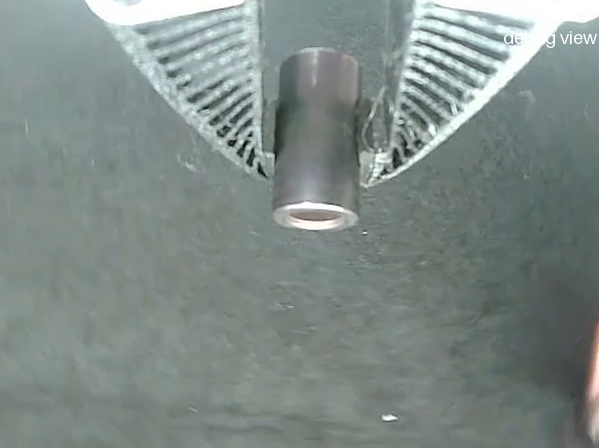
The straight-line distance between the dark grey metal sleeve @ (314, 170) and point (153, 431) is 18 centimetres.
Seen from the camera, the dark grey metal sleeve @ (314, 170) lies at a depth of 11 centimetres.
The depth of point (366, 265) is 23 centimetres.
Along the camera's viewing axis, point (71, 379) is 23 centimetres out.
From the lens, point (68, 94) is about 21 centimetres away.
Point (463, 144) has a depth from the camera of 23 centimetres.
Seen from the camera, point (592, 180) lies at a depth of 23 centimetres.
